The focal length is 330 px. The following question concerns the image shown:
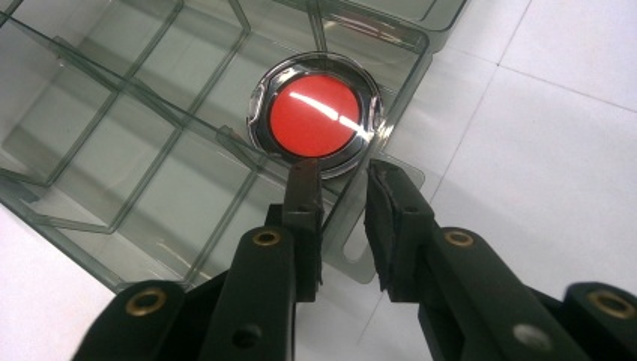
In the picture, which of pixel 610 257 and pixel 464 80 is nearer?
pixel 610 257

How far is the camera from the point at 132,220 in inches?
6.18

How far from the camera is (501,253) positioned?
0.129 m

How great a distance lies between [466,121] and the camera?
0.145 metres

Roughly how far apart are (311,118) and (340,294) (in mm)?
75

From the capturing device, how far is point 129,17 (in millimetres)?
192

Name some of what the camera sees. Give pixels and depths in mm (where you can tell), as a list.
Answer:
- box wall [409,74]
- disc [314,115]: 142 mm

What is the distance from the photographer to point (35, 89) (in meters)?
0.188

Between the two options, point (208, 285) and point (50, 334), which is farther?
point (50, 334)

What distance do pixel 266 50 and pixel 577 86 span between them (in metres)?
0.145

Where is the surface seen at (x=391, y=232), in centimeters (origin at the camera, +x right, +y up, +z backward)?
(1.8, -1.2, -7.9)

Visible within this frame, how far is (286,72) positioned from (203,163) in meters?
0.058

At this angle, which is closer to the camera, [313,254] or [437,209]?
[313,254]

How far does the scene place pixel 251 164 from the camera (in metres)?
0.151

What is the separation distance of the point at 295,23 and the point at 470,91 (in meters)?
0.095

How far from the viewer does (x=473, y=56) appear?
152mm

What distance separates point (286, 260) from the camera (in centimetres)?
6.6

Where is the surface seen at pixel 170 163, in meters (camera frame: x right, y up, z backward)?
(-0.073, 0.009, -0.161)
